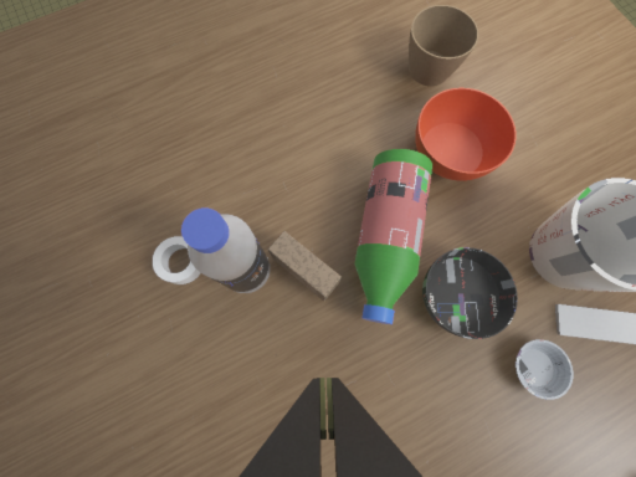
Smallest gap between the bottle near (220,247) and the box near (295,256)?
around 0.005 meters
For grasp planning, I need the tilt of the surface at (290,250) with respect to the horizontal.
around 0°
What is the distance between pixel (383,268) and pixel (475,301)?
around 0.123 meters
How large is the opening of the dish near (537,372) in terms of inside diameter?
around 0.052 meters
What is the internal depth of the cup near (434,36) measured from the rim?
around 0.056 meters
